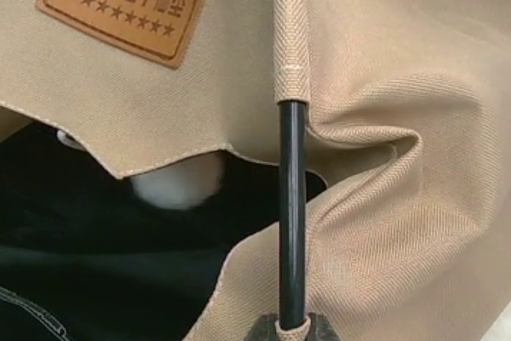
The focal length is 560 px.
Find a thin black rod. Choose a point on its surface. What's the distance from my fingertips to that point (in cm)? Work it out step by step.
Where the fingertips would meet: pixel (294, 328), depth ≈ 14.9 cm
Thin black rod: pixel (291, 109), depth ≈ 12.3 cm
Ahead = object depth - fingertip depth = 12.3 - 14.9 = -2.6 cm
Right of the fingertips ≈ 0.0 cm
Down from the fingertips ≈ -5.1 cm
Distance = √(ahead² + right² + down²) = √((-2.6)² + 0.0² + (-5.1)²) = 5.7 cm
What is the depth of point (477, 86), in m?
0.163
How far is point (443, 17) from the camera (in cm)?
18.3
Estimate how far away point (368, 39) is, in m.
0.153
